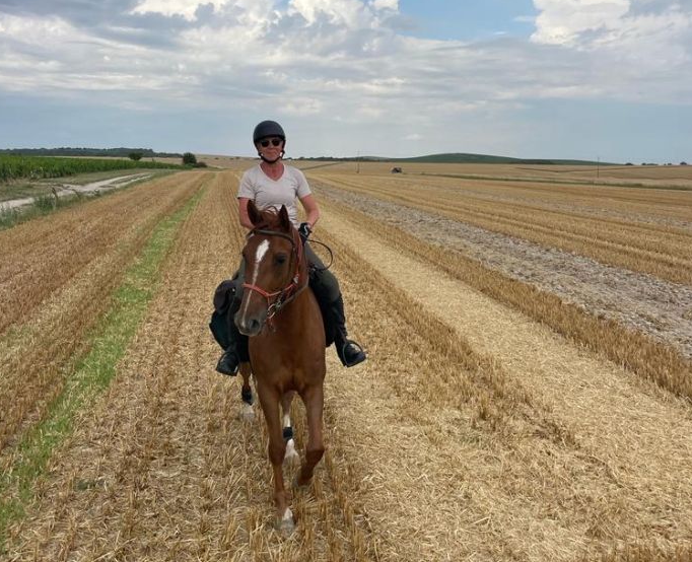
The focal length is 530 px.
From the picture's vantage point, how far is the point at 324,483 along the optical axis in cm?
483

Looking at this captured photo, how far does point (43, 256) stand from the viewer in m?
14.6

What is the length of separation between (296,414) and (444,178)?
7297 cm

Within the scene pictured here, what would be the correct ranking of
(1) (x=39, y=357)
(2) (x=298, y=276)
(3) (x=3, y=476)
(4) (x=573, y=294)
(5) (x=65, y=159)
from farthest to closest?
(5) (x=65, y=159), (4) (x=573, y=294), (1) (x=39, y=357), (3) (x=3, y=476), (2) (x=298, y=276)

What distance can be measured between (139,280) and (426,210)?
19081 millimetres

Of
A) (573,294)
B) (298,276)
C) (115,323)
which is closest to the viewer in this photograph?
(298,276)

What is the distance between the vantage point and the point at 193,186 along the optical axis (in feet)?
151

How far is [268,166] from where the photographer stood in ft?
16.3

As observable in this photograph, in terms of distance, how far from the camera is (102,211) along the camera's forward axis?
2517cm

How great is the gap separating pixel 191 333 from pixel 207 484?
452 centimetres

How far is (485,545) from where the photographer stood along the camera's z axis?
4043 mm

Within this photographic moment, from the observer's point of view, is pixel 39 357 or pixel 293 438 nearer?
pixel 293 438

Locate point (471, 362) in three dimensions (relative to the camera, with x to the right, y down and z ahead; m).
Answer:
(1.82, 1.18, 7.64)

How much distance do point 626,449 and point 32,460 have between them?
19.3 feet

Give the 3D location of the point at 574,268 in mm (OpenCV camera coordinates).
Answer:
(6244, -346, 14405)

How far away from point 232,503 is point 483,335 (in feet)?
18.6

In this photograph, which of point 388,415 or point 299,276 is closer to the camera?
point 299,276

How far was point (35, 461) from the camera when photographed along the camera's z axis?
500cm

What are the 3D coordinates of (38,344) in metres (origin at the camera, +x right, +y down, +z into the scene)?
(-4.73, 0.97, 8.09)

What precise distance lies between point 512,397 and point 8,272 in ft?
39.4

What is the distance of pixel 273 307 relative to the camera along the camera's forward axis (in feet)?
12.2

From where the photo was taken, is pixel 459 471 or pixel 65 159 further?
pixel 65 159

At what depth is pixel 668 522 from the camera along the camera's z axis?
429 centimetres
